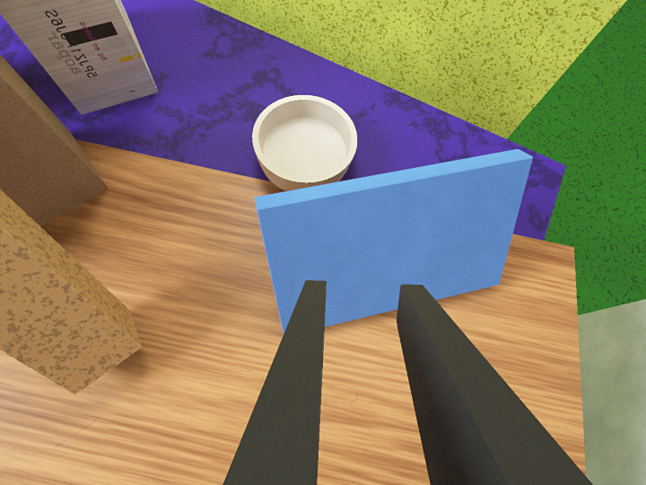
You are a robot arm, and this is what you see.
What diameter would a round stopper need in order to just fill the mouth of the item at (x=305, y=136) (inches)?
around 2.8 inches
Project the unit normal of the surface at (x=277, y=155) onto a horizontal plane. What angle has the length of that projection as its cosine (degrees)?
around 90°
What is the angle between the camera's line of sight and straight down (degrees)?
around 21°
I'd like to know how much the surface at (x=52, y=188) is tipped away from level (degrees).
around 90°
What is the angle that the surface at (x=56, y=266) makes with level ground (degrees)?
around 90°
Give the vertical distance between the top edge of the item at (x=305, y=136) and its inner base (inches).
around 0.7 inches
